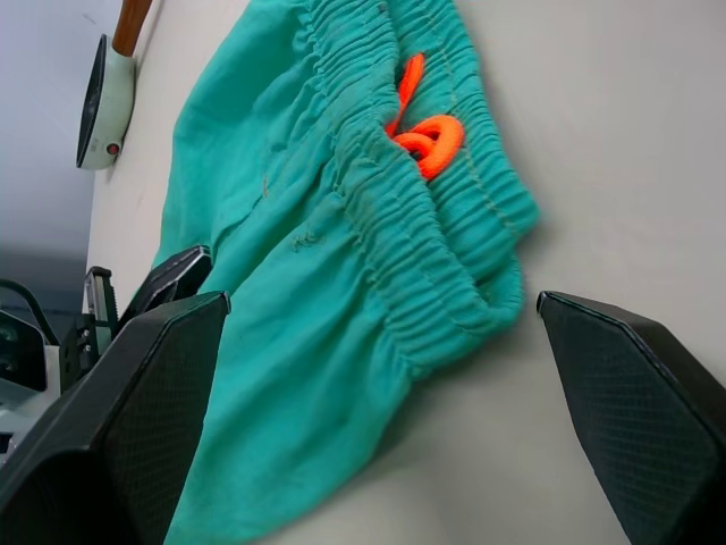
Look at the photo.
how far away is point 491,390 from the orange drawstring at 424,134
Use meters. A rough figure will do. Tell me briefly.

My estimate is 0.07 m.

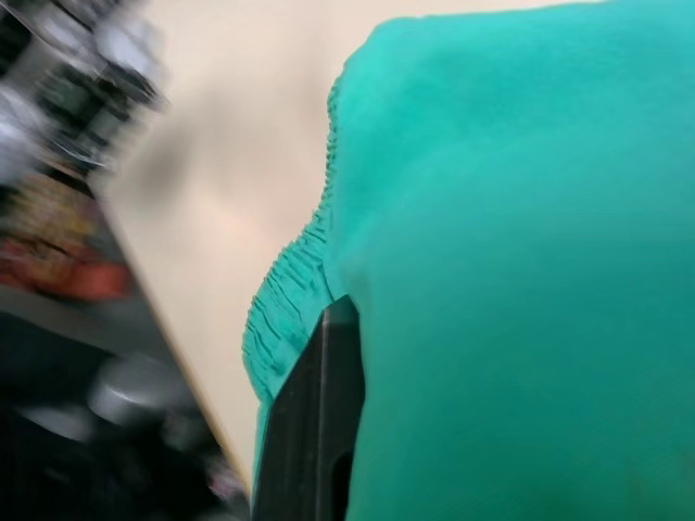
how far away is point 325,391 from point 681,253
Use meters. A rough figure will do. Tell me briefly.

My estimate is 0.07 m.

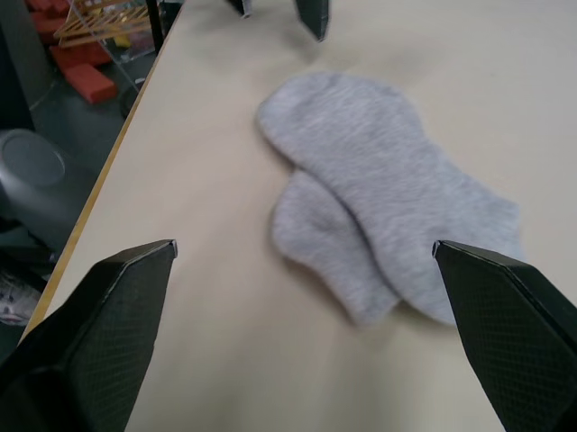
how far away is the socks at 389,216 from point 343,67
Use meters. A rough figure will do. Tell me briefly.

My estimate is 0.14 m.

